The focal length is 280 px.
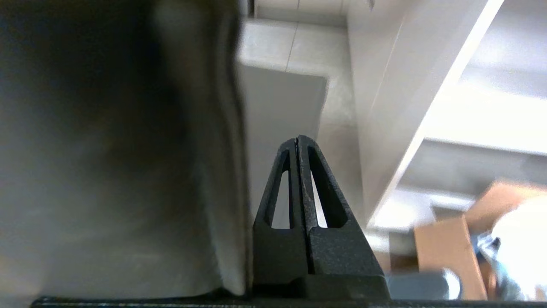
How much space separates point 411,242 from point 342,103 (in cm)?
74.9

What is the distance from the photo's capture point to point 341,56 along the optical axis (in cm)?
173.2

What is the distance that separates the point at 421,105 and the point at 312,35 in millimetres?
1541

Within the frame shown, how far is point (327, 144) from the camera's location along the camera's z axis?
1172mm

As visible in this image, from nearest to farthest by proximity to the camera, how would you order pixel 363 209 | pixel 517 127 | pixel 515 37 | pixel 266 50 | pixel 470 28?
pixel 470 28, pixel 517 127, pixel 515 37, pixel 363 209, pixel 266 50

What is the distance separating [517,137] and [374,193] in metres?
0.351

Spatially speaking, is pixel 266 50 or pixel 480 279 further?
pixel 266 50

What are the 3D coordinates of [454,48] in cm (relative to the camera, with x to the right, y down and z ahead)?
(30.8, -18.6, 47.7)

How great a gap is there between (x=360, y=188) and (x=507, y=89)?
504 millimetres

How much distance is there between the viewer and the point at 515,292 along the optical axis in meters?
0.576

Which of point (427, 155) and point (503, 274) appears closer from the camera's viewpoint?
point (503, 274)

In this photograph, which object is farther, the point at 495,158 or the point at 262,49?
the point at 262,49

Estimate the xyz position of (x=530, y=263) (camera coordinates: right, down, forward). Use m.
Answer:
(0.555, 0.239, 0.600)

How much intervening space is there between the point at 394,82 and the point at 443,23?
0.909 ft

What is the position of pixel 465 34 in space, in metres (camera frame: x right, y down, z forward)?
(0.306, -0.197, 0.444)

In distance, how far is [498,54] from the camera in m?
0.744

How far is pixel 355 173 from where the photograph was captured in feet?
3.495

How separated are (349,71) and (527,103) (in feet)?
3.419

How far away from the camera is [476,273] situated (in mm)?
588

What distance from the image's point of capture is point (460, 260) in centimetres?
62.6

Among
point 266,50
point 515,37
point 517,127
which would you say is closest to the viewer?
point 517,127

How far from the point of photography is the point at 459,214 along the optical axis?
81.5 cm

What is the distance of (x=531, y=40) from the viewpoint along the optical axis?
705 mm
